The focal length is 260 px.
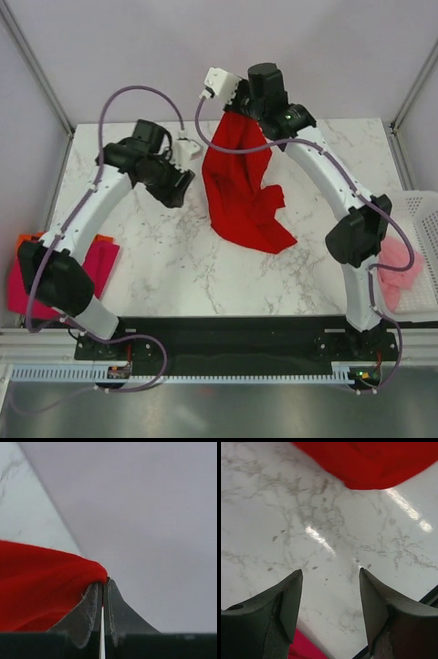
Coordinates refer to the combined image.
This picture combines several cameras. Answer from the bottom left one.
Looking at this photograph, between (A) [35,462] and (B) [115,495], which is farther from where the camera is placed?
(A) [35,462]

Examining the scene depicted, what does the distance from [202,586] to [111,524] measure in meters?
0.182

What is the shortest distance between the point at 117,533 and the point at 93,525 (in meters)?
0.050

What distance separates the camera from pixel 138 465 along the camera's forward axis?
35.6 cm

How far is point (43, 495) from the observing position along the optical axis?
19.16 inches

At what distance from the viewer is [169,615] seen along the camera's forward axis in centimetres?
50.0

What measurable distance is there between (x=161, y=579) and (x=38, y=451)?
12.15 inches

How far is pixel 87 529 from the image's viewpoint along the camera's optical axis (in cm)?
48.7

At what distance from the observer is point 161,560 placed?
43.3 cm

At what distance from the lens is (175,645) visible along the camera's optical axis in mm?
33

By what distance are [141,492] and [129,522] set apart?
62mm

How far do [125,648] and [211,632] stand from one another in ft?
1.587

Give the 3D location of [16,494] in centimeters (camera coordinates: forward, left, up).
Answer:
(44.7, 16.0, 9.7)

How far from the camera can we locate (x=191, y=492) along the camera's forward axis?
0.338 metres

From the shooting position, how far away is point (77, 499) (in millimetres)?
457

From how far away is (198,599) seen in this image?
436mm

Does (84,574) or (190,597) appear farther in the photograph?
(190,597)

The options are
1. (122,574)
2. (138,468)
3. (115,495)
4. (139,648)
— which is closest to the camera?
(139,648)

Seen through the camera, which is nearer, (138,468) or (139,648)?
(139,648)

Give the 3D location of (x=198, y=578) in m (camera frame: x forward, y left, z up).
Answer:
(0.411, -0.142, -0.043)

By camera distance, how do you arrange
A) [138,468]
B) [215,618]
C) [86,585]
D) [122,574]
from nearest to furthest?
[86,585] < [138,468] < [215,618] < [122,574]

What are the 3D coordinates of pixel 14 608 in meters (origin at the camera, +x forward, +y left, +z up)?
(0.165, 0.060, -0.037)

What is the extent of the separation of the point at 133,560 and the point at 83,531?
0.372 ft
